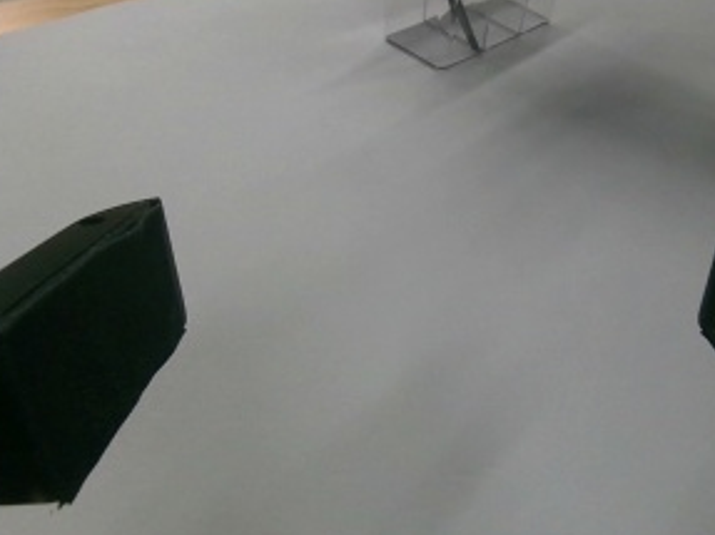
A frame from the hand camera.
[request] How far off is the holder at (469, 21) from whoever took this picture? A rough figure will do.
[reply] Close to 374 mm.
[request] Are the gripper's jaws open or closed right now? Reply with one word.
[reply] Open
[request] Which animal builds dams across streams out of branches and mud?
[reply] The beaver
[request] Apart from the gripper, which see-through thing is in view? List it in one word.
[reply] Container
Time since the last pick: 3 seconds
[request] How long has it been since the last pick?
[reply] 3 seconds
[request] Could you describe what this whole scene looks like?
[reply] A mostly bare, pale grey surface fills the view, with soft shadows falling across it. Dark gripper fingers poke in from the left and right edges, and a clear plastic container with something dark and thin in it stands at the top. A bit of wood-coloured surface peeks in at the upper left corner.
